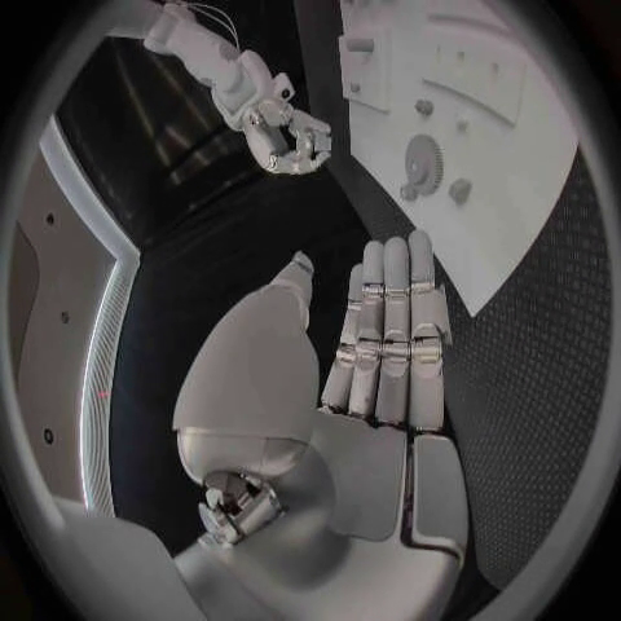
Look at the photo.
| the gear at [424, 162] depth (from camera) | 16 centimeters |
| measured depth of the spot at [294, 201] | 106 centimeters |
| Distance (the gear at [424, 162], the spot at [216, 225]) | 142 centimeters |
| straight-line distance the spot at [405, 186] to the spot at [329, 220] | 73 centimeters |
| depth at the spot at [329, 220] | 89 centimeters |
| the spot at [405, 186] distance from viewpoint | 21 centimeters |
